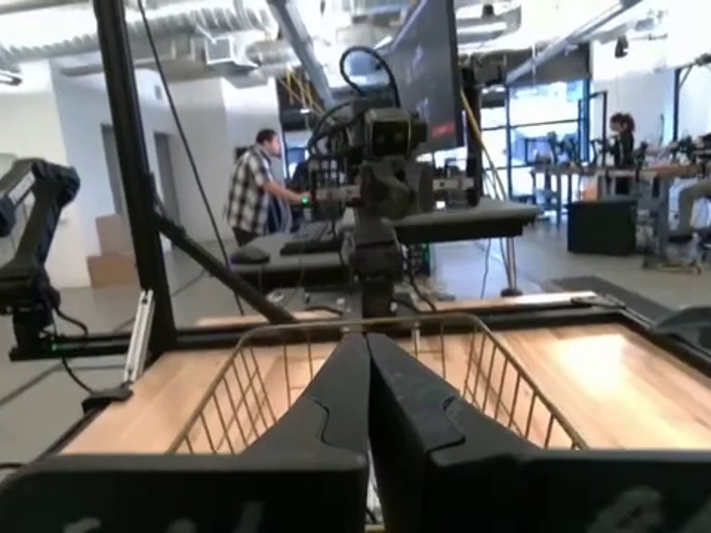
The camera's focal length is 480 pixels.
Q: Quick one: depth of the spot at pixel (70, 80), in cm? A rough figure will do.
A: 519
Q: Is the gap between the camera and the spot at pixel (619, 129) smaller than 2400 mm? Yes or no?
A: no
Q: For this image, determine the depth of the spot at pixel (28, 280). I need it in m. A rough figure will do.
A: 0.75
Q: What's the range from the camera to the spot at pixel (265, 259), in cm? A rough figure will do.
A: 115
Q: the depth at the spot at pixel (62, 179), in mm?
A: 878
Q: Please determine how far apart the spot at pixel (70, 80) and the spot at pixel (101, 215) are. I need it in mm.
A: 1548
